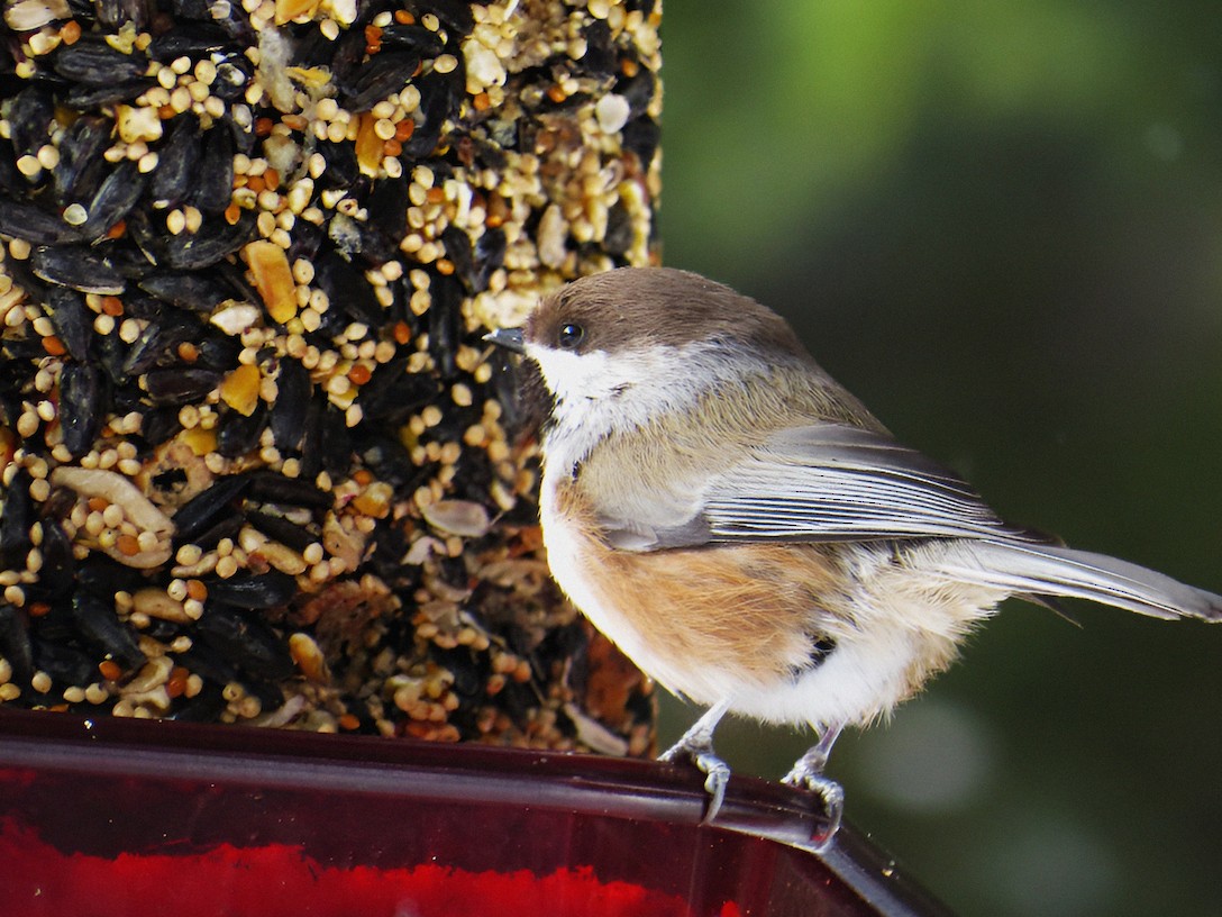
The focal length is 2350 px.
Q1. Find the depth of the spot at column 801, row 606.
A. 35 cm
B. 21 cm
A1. A

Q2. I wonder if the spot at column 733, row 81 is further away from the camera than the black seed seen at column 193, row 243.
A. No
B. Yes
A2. B

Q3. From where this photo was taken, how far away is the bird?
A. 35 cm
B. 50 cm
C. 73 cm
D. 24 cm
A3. A

